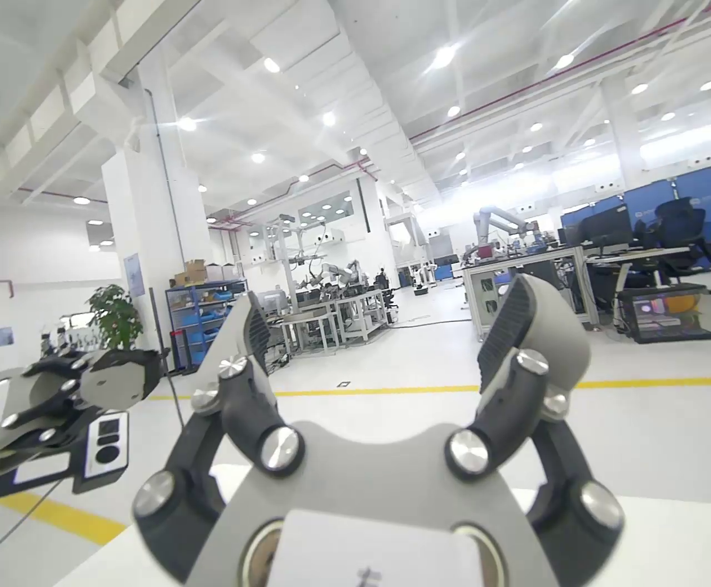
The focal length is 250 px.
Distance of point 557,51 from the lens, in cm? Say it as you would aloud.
Four hundred six centimetres

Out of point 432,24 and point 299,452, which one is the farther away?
Point 432,24

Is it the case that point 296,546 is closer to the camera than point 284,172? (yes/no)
Yes

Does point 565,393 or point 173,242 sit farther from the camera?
Point 173,242

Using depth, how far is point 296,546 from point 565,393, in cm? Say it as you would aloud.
Eight centimetres

